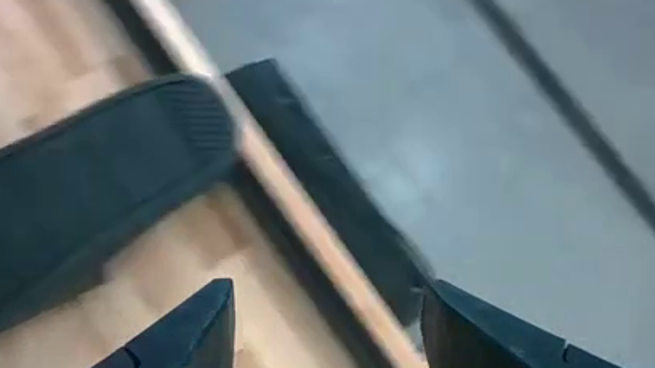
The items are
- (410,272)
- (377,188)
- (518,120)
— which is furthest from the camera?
(518,120)

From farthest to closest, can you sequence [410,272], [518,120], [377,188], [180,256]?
[518,120]
[377,188]
[410,272]
[180,256]

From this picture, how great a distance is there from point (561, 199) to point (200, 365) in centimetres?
155.1

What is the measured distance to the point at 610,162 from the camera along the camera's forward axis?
1.554 metres

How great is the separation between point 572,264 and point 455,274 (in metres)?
0.345

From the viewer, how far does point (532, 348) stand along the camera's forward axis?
0.074 meters

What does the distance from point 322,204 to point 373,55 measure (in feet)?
2.612

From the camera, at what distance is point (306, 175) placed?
77.8 cm

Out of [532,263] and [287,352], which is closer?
[287,352]

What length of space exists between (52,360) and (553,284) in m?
1.338

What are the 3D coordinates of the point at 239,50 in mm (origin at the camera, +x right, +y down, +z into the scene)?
(-231, -347, 1359)

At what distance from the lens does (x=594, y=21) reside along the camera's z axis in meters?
1.692

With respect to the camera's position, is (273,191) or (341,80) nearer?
(273,191)

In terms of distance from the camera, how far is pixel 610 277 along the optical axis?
1.447 m

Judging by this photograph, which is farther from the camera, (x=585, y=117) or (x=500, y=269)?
(x=585, y=117)

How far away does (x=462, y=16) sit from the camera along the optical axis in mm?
1572

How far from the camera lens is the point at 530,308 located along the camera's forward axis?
1.363 meters

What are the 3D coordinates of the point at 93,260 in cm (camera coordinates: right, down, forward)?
(-13.5, 4.4, 28.8)

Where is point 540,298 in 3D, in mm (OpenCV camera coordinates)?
(553, 300, 1378)

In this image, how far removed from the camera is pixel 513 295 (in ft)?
4.467

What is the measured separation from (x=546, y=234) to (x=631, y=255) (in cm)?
26.5

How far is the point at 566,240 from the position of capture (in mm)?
1445

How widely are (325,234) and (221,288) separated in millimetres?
283
